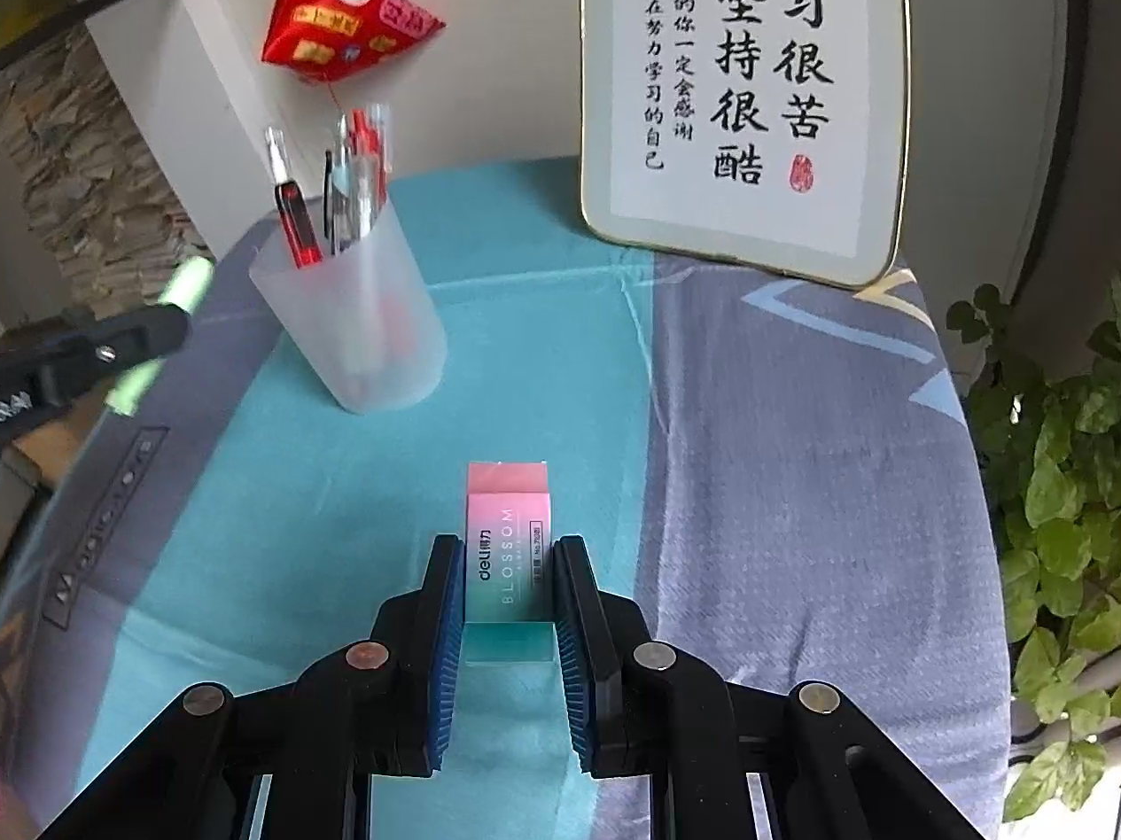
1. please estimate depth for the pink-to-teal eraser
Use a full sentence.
The image puts the pink-to-teal eraser at a depth of 4.7 in.
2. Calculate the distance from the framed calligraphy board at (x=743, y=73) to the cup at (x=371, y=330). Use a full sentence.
As the crow flies, the framed calligraphy board to the cup is 9.4 in.
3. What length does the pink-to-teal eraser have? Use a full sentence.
The physical length of the pink-to-teal eraser comes to roughly 1.5 in.
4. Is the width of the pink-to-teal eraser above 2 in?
no
